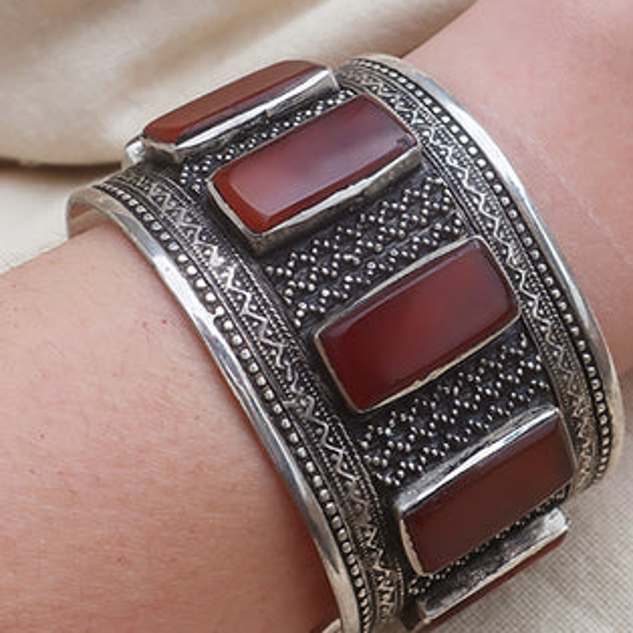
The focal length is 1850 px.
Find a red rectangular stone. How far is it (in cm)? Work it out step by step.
Location: (416, 325)
Edges: (333, 377), (500, 273)
Size in the image = √((500 - 333)² + (377 - 273)²) = 197 px
Real size ≈ 2.5 cm
Distance from the camera = focal length · real size / size in the image = 1850 · 2.5 / 197 = 23.5 cm
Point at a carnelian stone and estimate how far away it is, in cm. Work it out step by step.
Location: (313, 164)
Edges: (224, 204), (402, 123)
Size in the image = √((402 - 224)² + (204 - 123)²) = 196 px
Real size ≈ 2.5 cm
Distance from the camera = focal length · real size / size in the image = 1850 · 2.5 / 196 = 23.6 cm
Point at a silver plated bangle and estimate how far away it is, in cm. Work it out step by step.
Location: (380, 323)
Edges: (234, 85), (521, 565)
Size in the image = √((521 - 234)² + (565 - 85)²) = 559 px
Real size ≈ 7.1 cm
Distance from the camera = focal length · real size / size in the image = 1850 · 7.1 / 559 = 23.5 cm
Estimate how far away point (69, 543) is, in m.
0.217
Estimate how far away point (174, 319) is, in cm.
23.2
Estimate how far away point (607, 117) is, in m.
0.260
